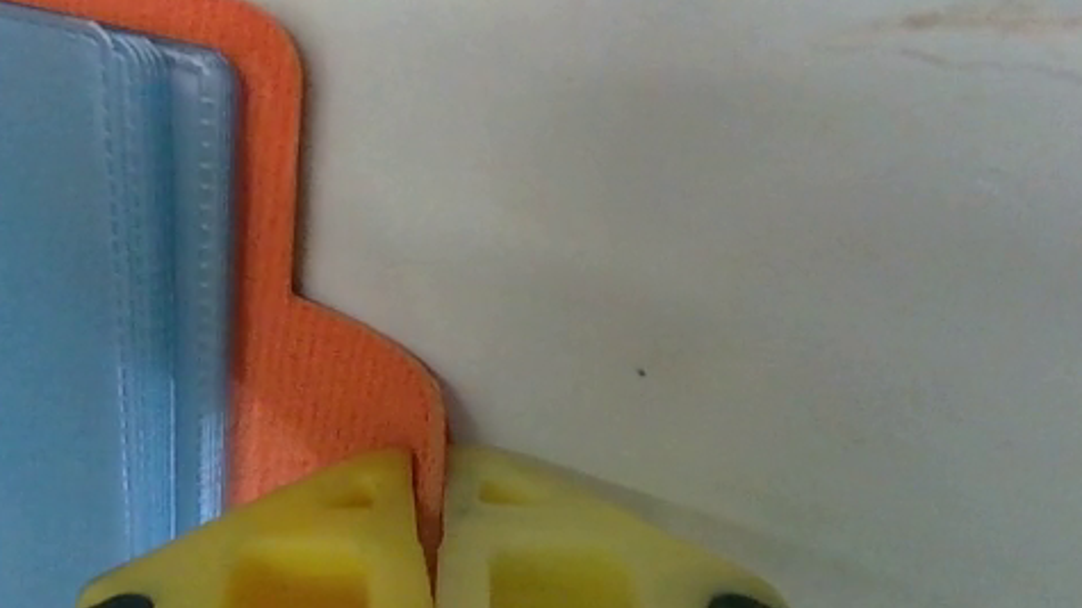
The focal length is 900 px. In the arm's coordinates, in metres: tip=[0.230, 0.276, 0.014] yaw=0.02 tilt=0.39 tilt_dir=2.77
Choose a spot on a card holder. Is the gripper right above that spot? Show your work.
Card holder: at (265, 315)
Going straight down, the gripper lands at: (435, 486)
Gap right in the image: about -0.018 m
Gap up in the image: about 0.019 m
Image right, in the arm's axes = (cos(yaw), sin(yaw)) = (cos(0.02), sin(0.02)) = (1.000, 0.020)
Image up, in the arm's axes = (-sin(yaw), cos(yaw)) = (-0.020, 1.000)
Move = gap right * image right + gap up * image up = -0.018 * (1.000, 0.020) + 0.019 * (-0.020, 1.000) = (-0.018, 0.019) m
Target = tip + move = (0.230, 0.276) + (-0.018, 0.019) = (0.212, 0.295) m
Distance to move = sqrt((-0.018)^2 + 0.019^2) = 0.026 m
Lined up (within 0.02 m)? 0.026 >= 0.02, so no
